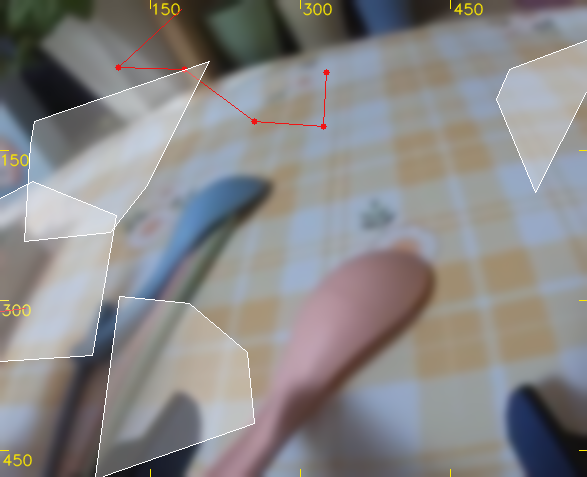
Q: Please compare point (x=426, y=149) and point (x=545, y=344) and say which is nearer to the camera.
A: Point (x=545, y=344)
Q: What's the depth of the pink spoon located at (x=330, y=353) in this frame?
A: Around 5.6 in
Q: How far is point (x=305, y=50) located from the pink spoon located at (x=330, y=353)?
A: Around 15.3 in
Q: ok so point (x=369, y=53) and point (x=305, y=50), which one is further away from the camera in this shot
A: Point (x=305, y=50)
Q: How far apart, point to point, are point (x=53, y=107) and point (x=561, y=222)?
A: Around 30.1 in
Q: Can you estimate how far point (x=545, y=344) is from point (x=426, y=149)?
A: Around 5.2 in
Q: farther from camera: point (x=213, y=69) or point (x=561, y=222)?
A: Point (x=213, y=69)
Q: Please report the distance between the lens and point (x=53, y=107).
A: Around 25.4 in
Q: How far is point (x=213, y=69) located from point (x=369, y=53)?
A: Around 6.4 in
